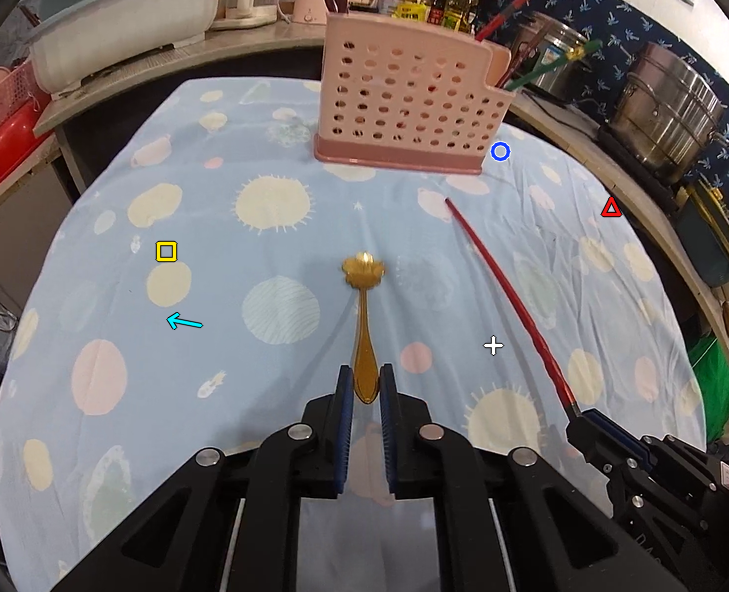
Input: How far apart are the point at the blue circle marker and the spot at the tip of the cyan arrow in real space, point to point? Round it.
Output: About 40 centimeters.
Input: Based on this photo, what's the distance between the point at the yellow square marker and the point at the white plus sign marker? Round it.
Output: About 24 centimeters.
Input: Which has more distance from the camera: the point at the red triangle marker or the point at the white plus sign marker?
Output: The point at the red triangle marker.
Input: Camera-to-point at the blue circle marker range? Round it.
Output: About 34 centimeters.
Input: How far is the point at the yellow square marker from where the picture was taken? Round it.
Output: About 18 centimeters.
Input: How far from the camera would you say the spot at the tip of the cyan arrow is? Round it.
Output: About 16 centimeters.
